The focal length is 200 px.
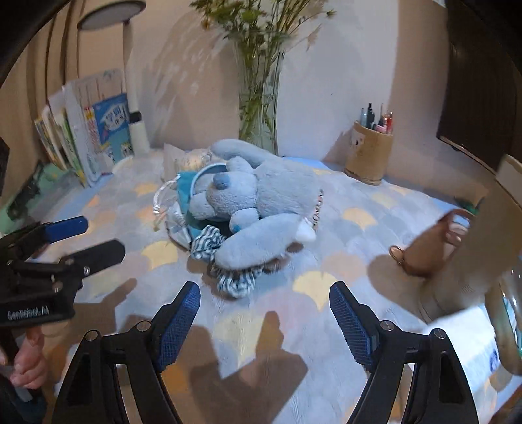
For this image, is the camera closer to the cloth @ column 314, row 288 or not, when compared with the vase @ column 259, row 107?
yes
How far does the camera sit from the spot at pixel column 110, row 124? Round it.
36 cm
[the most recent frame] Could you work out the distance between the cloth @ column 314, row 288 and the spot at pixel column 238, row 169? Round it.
15 cm
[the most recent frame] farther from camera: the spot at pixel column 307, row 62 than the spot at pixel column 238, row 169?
yes
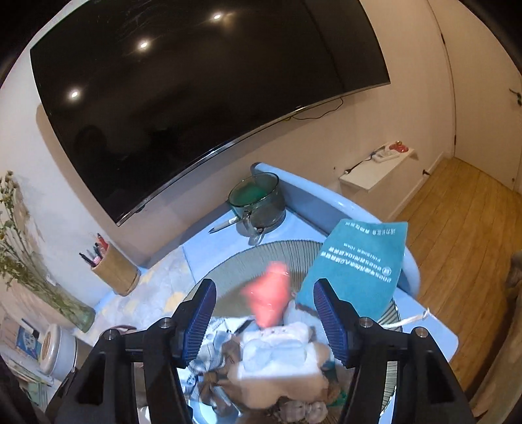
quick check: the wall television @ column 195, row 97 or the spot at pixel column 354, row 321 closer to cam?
the spot at pixel column 354, row 321
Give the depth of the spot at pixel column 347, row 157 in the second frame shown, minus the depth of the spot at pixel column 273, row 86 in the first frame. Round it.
39 cm
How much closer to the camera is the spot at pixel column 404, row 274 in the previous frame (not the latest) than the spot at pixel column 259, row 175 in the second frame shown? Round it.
22 cm
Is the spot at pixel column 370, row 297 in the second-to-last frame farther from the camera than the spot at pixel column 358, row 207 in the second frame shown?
no
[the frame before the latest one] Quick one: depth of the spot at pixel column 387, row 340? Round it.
6 cm
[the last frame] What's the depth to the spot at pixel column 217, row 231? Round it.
46 cm
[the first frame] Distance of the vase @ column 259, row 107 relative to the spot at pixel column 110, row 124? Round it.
40 cm
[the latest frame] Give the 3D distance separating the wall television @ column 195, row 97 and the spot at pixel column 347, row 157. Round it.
60 cm
